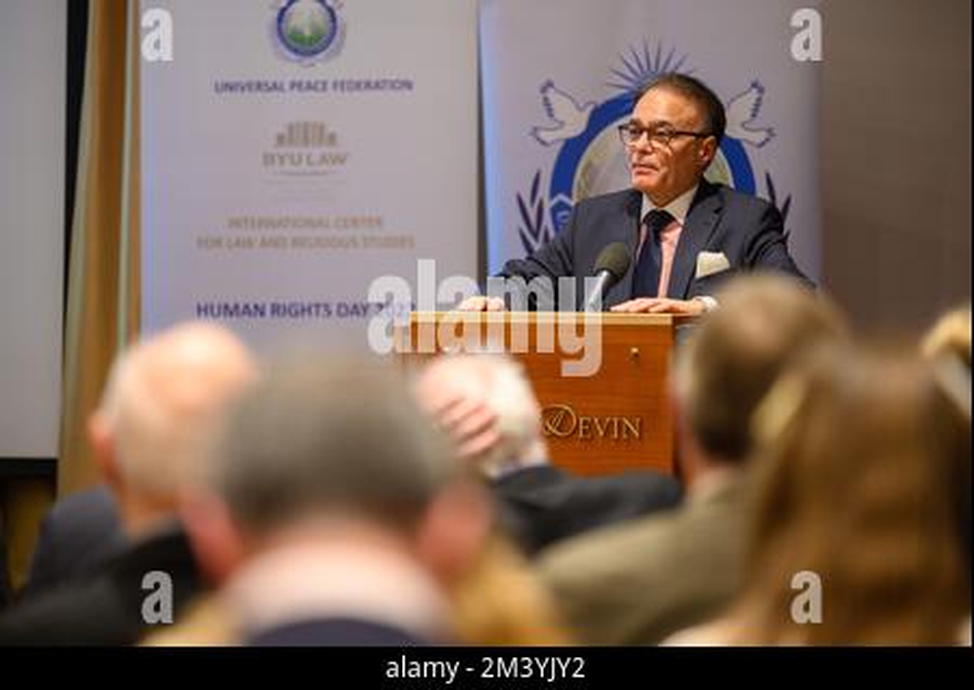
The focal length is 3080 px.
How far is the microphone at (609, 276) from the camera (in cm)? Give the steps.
Opposite edges: (620, 242), (596, 311)
Actual span across the line of sight ≈ 21.8 cm
Span in the image = sqrt((620 - 596)^2 + (311 - 242)^2) = 73 px
Depth = focal length * actual span / span in the image = 3080 * 21.8 / 73 = 919.8 cm
